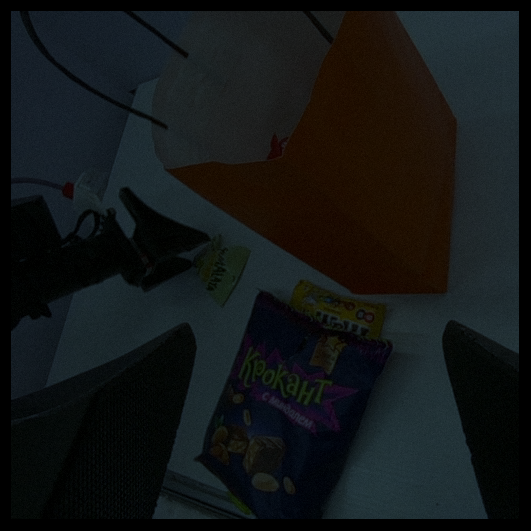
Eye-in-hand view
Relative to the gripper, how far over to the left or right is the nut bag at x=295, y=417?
Left: 1.0 in.

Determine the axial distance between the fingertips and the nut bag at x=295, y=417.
~2.8 in.

